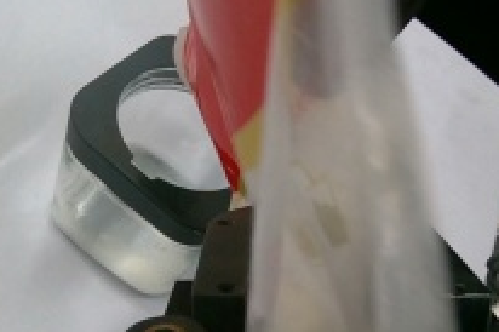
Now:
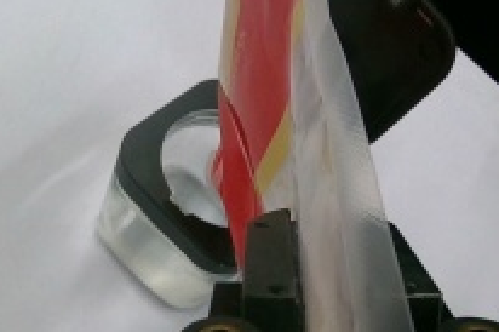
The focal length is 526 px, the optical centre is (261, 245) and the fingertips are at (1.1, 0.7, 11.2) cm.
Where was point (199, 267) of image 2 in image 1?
[172, 240]
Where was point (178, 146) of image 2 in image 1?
[135, 109]
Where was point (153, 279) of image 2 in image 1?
[120, 265]
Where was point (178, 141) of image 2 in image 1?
[134, 103]
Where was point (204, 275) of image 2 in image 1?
[178, 248]
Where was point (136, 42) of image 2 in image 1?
[78, 17]
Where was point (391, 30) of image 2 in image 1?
out of view
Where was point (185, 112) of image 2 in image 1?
[140, 72]
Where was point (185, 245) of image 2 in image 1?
[153, 214]
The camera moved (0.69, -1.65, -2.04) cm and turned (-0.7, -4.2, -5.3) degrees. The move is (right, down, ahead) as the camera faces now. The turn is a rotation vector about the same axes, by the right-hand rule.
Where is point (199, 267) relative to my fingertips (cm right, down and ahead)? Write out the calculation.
Same point in image 1: (172, 240)
Lens distortion: small
With the camera's turn undone = (172, 240) rotated by (0.7, 4.2, 5.3) degrees = (212, 227)
Disparity in y = 227 - 267 = -40 px
Pixels from centre = 227 - 245 = -18 px
Depth = (focal length * move down - pixels from centre * move ahead) / disparity = (526 * (-1.65) - (-18) * (-2.04)) / (-40) = (-867.9 - 36.72) / (-40) = -904.62 / (-40) = 22.6 cm
Right of the camera = (x - centre x) * depth / focal length = (199 - 261) * 22.6 / 526 = -2.7 cm
Down from the camera = (y - centre y) * depth / focal length = (267 - 245) * 22.6 / 526 = 0.9 cm
From the fingertips = (right, down, depth) - fingertips = (-2.7, 0.9, 22.6) - (1.1, 0.7, 11.2) = (-3.8, 0.2, 11.4) cm
Is that point where the fingertips would close? no
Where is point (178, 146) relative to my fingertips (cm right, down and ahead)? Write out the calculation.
Same point in image 1: (135, 109)
Lens distortion: small
With the camera's turn undone = (135, 109) rotated by (0.7, 4.2, 5.3) degrees = (188, 95)
Disparity in y = 95 - 146 = -51 px
Pixels from centre = 95 - 245 = -150 px
Depth = (focal length * move down - pixels from centre * move ahead) / disparity = (526 * (-1.65) - (-150) * (-2.04)) / (-51) = (-867.9 - 306) / (-51) = -1173.9 / (-51) = 23.0 cm
Right of the camera = (x - centre x) * depth / focal length = (178 - 261) * 23.0 / 526 = -3.6 cm
Down from the camera = (y - centre y) * depth / focal length = (146 - 245) * 23.0 / 526 = -4.3 cm
From the fingertips = (right, down, depth) - fingertips = (-3.6, -4.3, 23.0) - (1.1, 0.7, 11.2) = (-4.7, -5.0, 11.8) cm
Is that point where the fingertips would close? no
